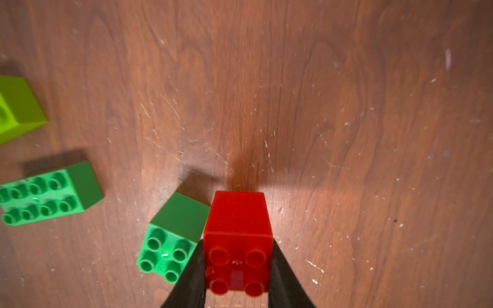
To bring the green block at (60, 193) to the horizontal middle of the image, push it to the right.
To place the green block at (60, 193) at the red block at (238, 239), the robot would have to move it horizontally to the right in the image.
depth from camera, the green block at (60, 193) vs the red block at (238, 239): farther
